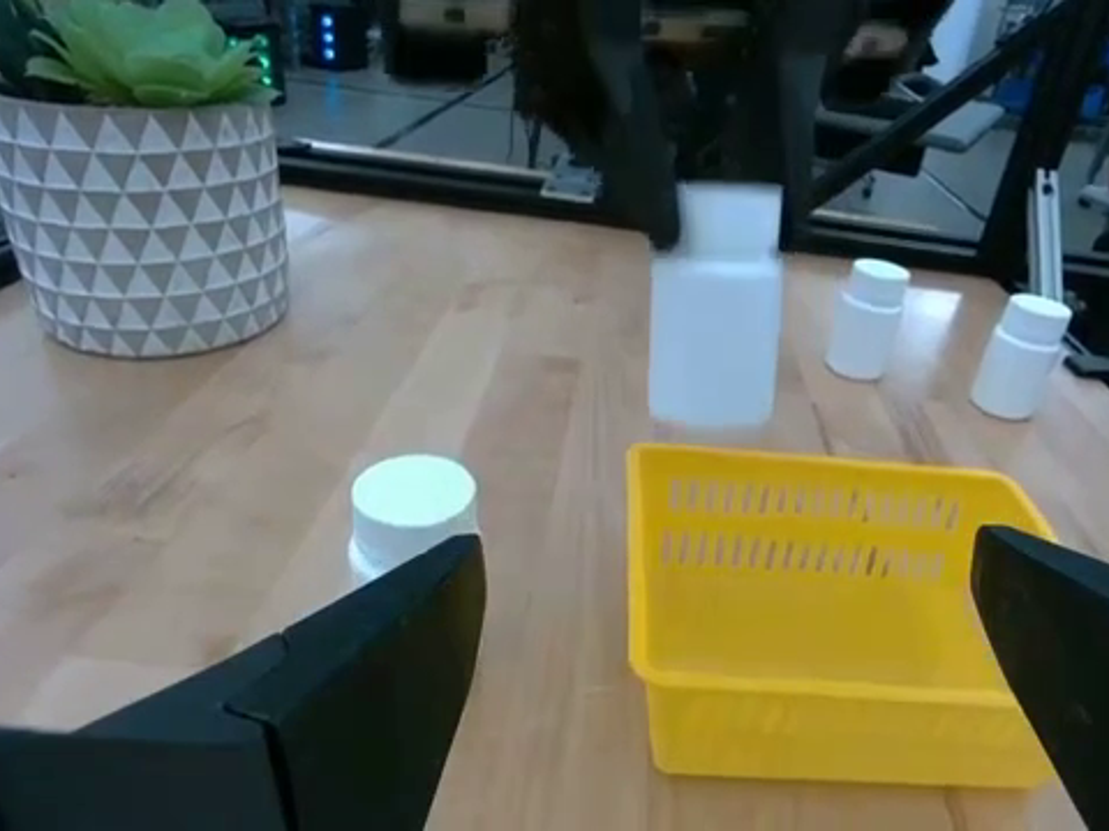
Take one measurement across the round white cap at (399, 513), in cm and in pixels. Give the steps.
True size ≈ 3.2 cm
Edges: (354, 513), (474, 513)
Apparent size = 474 - 354 = 120 px
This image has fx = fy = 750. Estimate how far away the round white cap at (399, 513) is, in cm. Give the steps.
Distance from the camera = focal length * true size / apparent size = 750 * 3.2 / 120 = 20.0 cm
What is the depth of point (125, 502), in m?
0.293
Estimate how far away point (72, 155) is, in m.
0.327
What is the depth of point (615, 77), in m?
0.202
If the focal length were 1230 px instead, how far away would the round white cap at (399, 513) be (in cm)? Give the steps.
Distance from the camera = focal length * true size / apparent size = 1230 * 3.2 / 120 = 32.8 cm
